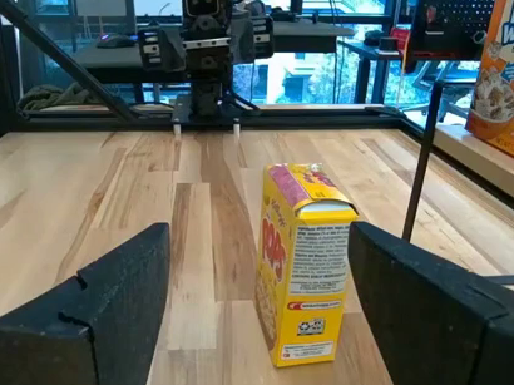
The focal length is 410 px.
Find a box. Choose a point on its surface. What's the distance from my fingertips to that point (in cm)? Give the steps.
Where the fingertips would meet: at (265, 238), depth: about 10.9 cm
Box: at (309, 211), depth: about 23.2 cm
Ahead = object depth - fingertip depth = 23.2 - 10.9 = 12.3 cm
Right of the fingertips: about 3.7 cm
Down from the fingertips: about 0.6 cm
Distance = sqrt(ahead^2 + right^2 + down^2) = sqrt(12.3^2 + 3.7^2 + 0.6^2) = 12.9 cm
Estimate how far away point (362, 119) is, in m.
0.779
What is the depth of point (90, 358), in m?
0.060
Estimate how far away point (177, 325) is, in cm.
31.6
